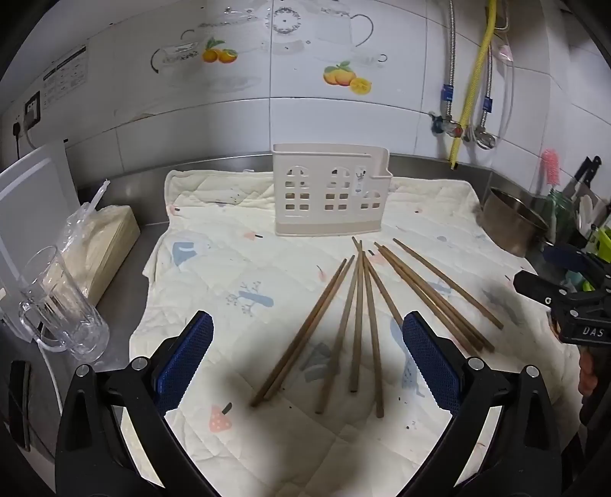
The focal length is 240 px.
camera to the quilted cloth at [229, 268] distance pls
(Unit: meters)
0.321 meters
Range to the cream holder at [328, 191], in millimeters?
350 millimeters
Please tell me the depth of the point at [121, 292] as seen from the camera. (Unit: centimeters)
27.6 centimeters
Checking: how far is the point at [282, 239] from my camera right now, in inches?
15.1 inches
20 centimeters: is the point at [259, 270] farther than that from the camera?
Yes
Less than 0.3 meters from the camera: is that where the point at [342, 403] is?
Yes
